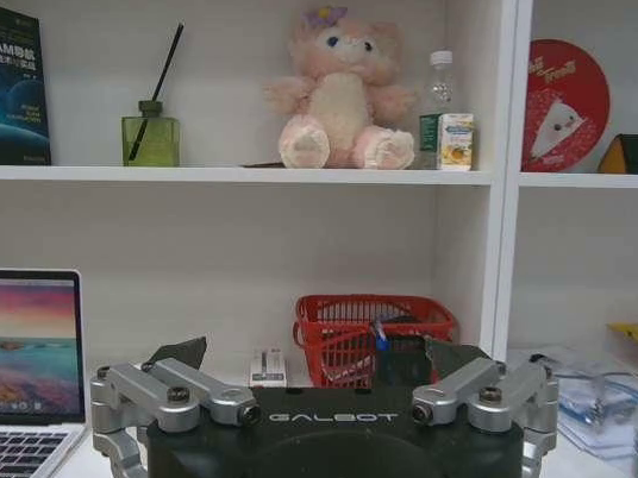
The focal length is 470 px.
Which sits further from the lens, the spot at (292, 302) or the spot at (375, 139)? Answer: spot at (292, 302)
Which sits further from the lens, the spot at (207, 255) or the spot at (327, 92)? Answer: spot at (207, 255)
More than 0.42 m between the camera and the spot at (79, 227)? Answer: yes
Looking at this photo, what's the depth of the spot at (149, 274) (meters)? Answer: 0.859
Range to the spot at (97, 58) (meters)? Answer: 0.799
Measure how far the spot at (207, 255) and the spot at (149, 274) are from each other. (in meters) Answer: 0.117
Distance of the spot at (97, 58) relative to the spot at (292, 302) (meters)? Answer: 0.561
